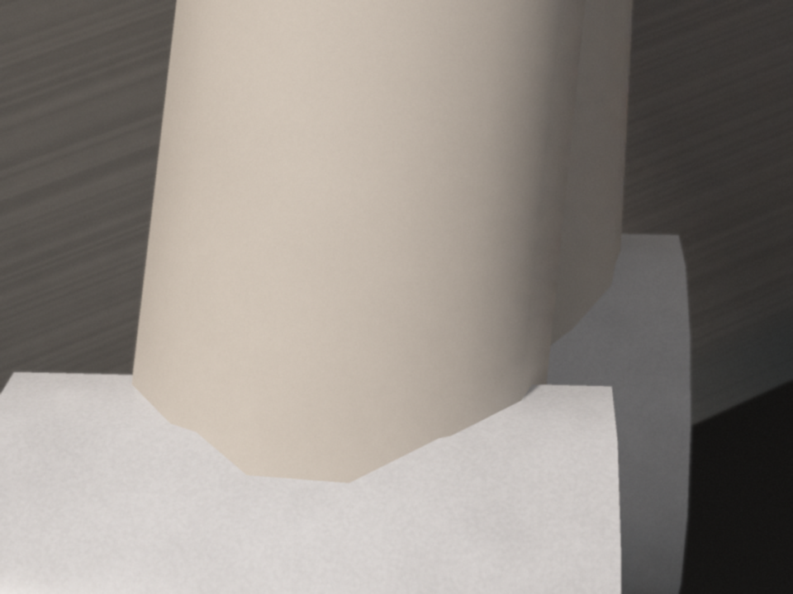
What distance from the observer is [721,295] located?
0.702 metres

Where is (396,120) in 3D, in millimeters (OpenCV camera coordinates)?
(0, -29, 308)

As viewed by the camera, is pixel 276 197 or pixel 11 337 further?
pixel 11 337

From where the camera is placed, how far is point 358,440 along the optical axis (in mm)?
304

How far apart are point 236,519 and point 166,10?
21.6cm

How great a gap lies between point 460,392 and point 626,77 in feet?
0.501

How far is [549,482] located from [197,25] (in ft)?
0.328

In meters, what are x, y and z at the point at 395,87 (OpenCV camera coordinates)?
(0.000, -0.034, 0.308)

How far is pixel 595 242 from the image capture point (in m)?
0.441

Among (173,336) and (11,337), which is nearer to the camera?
(173,336)

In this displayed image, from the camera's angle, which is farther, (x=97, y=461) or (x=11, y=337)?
(x=11, y=337)

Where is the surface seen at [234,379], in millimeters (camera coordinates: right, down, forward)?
(-27, 14, 309)

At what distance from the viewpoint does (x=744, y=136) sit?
64.0 cm

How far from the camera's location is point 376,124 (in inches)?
12.12

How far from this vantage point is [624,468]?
437 mm

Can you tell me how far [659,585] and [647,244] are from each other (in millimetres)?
85

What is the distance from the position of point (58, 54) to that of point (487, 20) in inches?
7.50

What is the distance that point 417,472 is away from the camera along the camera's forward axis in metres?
0.305

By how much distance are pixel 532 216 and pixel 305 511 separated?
66 mm

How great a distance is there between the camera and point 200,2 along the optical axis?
0.326 metres

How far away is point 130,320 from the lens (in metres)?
0.556
